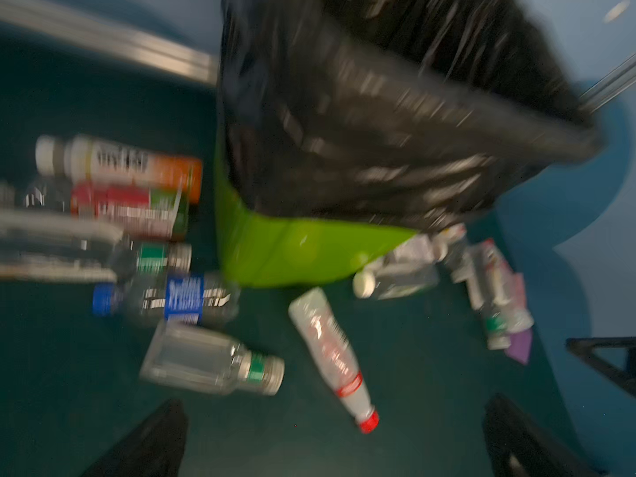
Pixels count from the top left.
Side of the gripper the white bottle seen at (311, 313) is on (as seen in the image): left
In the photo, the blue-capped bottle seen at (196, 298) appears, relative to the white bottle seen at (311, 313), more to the left.
